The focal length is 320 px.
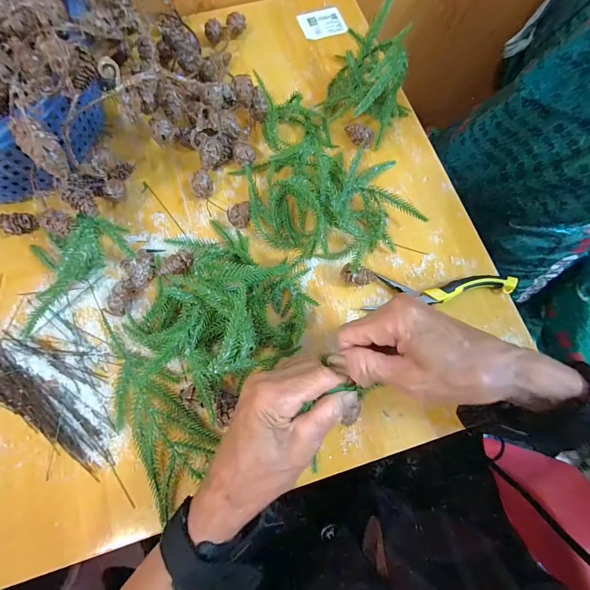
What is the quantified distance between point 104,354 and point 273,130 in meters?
0.291

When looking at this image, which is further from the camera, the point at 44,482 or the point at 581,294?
the point at 581,294

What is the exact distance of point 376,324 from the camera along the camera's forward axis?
21.7 centimetres

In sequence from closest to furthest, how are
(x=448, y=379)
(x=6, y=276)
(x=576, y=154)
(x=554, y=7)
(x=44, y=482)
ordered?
(x=448, y=379)
(x=44, y=482)
(x=6, y=276)
(x=576, y=154)
(x=554, y=7)

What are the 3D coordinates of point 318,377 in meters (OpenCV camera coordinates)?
(0.016, 0.057, 0.223)

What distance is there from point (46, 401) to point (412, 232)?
1.299ft

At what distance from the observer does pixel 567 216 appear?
45.1 cm

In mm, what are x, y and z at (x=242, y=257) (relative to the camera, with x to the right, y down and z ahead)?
(-53, -38, 326)

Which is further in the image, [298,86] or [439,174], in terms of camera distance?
[298,86]

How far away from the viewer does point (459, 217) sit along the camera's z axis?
36.0 centimetres

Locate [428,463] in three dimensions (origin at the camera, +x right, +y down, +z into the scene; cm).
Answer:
(14.5, 18.4, 35.2)

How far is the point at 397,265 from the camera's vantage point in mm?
343

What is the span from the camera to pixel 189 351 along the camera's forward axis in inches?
10.45

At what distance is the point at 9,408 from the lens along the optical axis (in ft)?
0.964

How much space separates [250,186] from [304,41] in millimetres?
250

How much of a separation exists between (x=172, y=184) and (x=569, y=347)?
0.698 metres

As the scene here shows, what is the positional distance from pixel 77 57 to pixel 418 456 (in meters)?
0.497

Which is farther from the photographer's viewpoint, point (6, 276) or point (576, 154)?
point (576, 154)

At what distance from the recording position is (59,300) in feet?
1.058

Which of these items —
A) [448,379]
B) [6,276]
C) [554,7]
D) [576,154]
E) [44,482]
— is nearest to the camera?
[448,379]

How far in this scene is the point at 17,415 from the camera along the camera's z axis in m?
0.293

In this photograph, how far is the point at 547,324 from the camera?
60.8cm

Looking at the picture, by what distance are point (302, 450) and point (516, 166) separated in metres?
0.491
